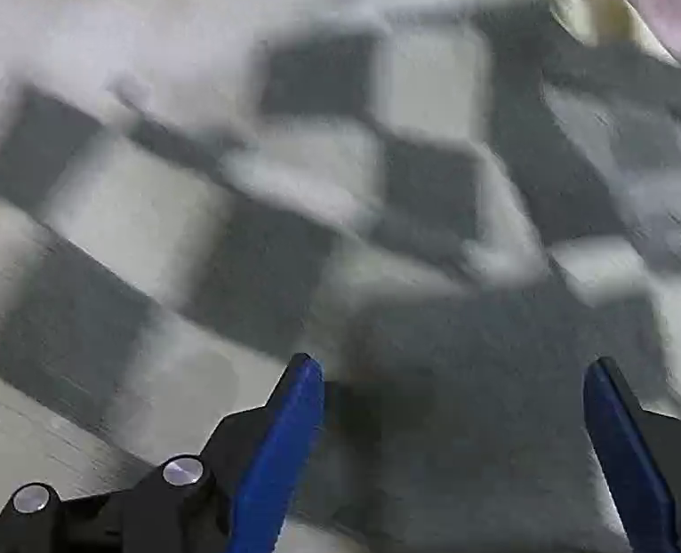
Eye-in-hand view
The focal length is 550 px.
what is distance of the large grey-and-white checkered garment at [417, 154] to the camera 18.4 cm
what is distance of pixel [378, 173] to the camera 17.7 cm
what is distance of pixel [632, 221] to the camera 20.2 cm
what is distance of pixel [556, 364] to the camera 16.7 cm
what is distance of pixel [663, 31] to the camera 27.7 cm
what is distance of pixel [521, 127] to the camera 20.5 cm
